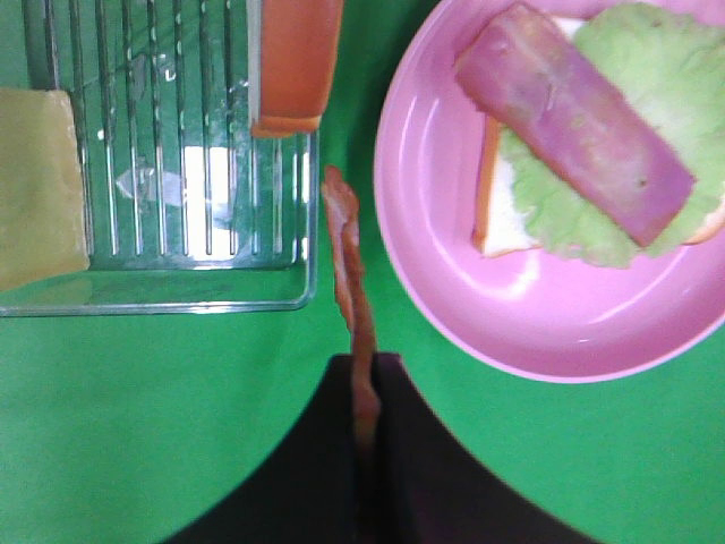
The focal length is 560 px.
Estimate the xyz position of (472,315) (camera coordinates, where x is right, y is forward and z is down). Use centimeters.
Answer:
(5.8, 28.5, 3.5)

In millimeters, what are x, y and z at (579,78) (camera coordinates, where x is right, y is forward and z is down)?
(97, 249, -74)

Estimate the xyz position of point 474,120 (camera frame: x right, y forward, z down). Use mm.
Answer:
(56, 274, -62)

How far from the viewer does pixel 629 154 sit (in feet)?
0.853

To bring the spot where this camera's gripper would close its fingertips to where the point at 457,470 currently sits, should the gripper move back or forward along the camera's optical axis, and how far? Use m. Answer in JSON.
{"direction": "back", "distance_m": 0.046}

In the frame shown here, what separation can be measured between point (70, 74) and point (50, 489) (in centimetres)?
20.8

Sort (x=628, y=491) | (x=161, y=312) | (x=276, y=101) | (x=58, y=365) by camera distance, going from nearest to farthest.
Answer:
1. (x=276, y=101)
2. (x=161, y=312)
3. (x=58, y=365)
4. (x=628, y=491)

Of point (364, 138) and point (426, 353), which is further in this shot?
point (426, 353)

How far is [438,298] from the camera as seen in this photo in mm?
276

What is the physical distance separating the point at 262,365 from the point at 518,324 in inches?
5.33

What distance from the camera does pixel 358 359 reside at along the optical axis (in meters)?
0.112

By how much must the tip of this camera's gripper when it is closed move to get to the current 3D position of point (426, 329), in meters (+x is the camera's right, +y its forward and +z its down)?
(0.035, 0.178, 0.012)

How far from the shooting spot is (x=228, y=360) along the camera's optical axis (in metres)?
0.289

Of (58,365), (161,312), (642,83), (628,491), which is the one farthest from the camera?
(628,491)

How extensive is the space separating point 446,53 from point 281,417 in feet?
0.662

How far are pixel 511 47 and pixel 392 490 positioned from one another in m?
0.217

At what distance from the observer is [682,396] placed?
32.6 centimetres

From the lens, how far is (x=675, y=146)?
0.867 ft

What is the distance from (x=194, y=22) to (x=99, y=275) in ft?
0.415

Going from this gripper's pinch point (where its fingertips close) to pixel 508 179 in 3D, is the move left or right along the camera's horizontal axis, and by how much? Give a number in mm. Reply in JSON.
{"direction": "right", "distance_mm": 69}

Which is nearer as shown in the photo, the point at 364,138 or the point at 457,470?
the point at 457,470

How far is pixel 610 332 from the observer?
297mm

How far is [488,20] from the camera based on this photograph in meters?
0.251

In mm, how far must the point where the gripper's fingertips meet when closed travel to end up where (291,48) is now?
84

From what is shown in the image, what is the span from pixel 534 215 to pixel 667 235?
0.067 meters

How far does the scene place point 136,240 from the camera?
0.269m

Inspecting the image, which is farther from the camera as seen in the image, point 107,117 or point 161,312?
point 107,117
